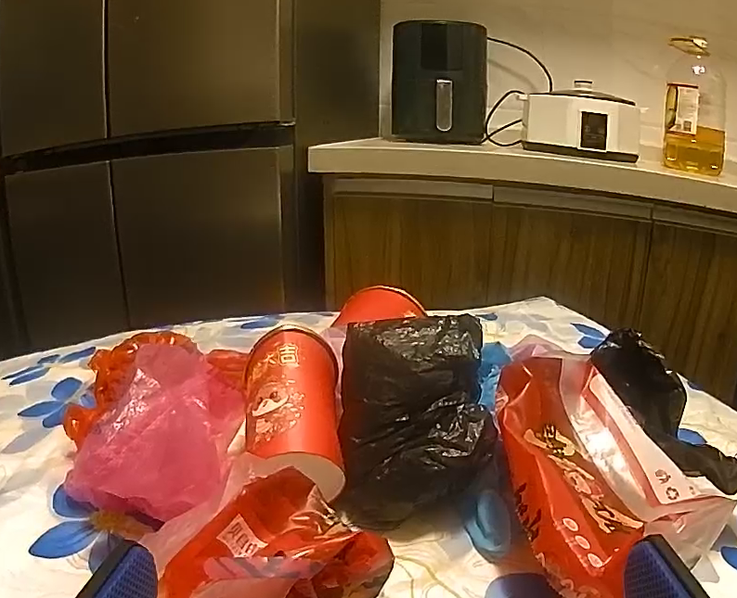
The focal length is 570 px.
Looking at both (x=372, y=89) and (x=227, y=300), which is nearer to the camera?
(x=227, y=300)

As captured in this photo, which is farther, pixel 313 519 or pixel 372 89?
pixel 372 89

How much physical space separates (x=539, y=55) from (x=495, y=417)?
4.503ft

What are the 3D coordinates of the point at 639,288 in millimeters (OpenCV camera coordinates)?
(499, -32, 985)

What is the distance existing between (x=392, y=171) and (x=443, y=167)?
0.092 metres

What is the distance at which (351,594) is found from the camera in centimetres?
19.9

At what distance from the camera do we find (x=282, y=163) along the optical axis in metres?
0.962

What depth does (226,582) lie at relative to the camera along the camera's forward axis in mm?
173

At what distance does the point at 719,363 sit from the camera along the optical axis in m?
0.980

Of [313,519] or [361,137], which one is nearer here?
[313,519]

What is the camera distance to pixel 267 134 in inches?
37.35

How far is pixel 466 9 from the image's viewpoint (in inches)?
55.26

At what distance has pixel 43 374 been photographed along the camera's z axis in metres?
0.479

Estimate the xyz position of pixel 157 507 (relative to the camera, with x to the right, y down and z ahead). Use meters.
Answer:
(-0.095, 0.090, 0.231)

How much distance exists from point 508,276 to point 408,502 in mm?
821

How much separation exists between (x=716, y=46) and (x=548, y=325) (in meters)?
1.220

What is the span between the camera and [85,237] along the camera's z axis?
1.078m

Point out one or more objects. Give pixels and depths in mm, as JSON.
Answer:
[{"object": "pink bag", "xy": [150, 442], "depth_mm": 214}, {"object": "cup", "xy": [294, 405], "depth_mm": 290}, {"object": "red wrapper", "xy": [271, 591], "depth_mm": 175}]
